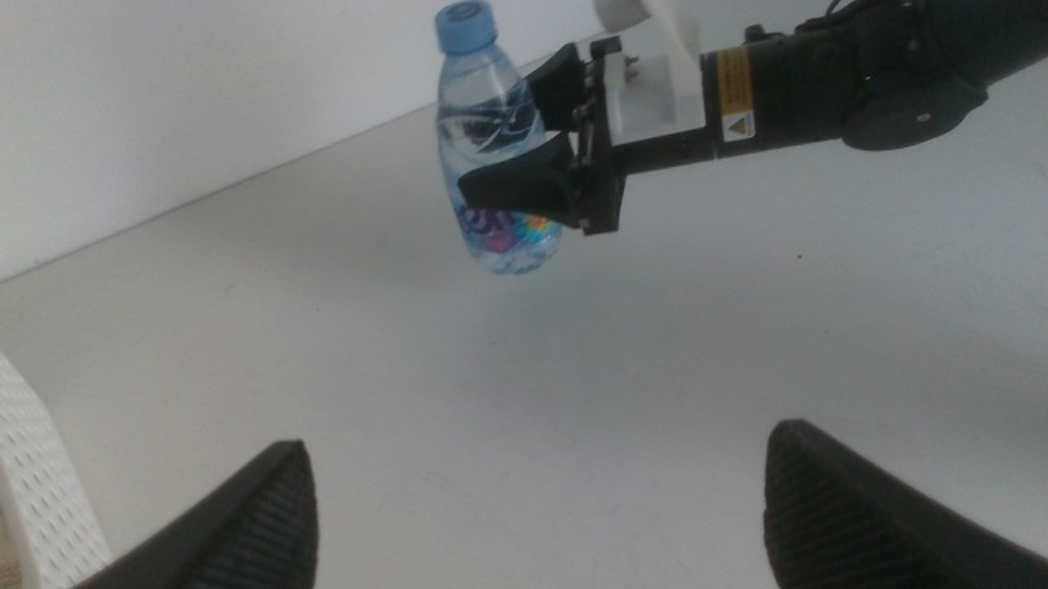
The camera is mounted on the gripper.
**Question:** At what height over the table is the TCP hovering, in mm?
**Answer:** 279 millimeters

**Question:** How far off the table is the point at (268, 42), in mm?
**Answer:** 113 millimeters

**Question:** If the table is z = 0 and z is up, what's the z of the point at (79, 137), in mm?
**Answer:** 96 millimeters

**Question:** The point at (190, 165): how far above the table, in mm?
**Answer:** 37 millimeters

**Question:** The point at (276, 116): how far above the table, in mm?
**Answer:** 50 millimeters

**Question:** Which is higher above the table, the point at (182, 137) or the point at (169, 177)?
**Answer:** the point at (182, 137)

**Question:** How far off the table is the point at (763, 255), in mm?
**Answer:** 0 millimeters

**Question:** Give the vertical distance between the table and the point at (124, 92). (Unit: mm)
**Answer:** 116 millimeters

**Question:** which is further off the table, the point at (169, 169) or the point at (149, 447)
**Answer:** the point at (169, 169)

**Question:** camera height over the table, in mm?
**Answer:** 388 millimeters

